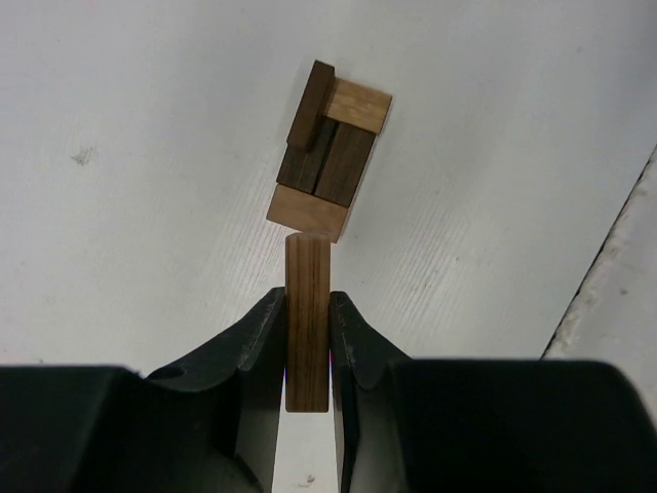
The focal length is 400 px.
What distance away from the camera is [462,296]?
34.7cm

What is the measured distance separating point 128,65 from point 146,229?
0.451 ft

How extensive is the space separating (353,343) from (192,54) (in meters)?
0.321

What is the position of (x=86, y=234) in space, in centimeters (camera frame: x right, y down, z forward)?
(-21.1, -1.6, 35.2)

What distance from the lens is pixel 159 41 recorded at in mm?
328

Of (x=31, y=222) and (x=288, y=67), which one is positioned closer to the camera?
(x=288, y=67)

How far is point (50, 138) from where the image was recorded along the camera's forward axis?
13.47 inches

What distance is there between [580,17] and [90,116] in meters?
0.408

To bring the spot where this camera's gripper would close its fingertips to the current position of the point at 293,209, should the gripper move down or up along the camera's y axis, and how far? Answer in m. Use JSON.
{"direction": "up", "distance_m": 0.051}

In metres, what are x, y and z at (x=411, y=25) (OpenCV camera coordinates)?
(0.069, -0.183, 0.319)

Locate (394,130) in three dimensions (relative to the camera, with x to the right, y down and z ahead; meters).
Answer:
(0.058, -0.101, 0.330)

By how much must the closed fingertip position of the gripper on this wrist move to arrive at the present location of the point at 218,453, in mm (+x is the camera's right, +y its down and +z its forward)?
(-10, 13, -90)

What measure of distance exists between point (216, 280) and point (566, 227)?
0.996 ft

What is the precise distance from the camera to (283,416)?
0.368m

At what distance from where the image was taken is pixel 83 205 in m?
0.349

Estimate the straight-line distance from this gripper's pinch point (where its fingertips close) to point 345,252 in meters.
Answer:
0.198

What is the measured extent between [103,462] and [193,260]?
0.334 m

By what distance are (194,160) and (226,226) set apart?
6.2 cm

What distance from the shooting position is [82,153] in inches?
13.50

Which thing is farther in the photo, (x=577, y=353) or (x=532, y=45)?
(x=577, y=353)

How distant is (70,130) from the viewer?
1.118ft

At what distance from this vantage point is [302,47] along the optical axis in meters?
0.324

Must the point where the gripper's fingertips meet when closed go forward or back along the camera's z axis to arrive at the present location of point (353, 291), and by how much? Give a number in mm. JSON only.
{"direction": "forward", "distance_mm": 200}

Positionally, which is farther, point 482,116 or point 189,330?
point 189,330

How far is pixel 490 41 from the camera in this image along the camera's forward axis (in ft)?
1.044
